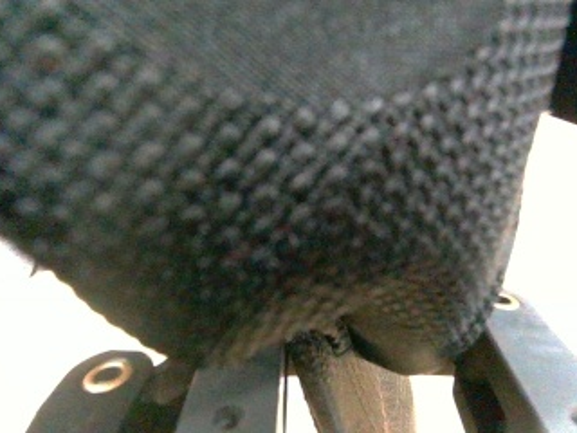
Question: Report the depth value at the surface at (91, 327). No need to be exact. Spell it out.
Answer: Three hundred sixty-six millimetres.

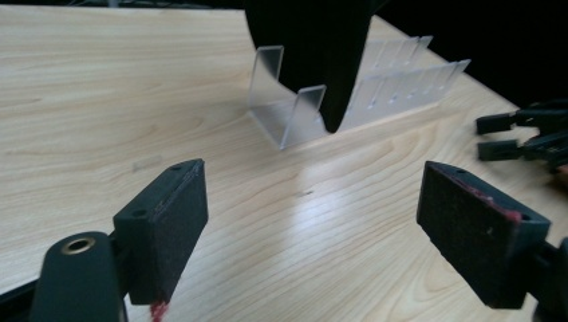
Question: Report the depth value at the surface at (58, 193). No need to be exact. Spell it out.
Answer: Two hundred eight millimetres.

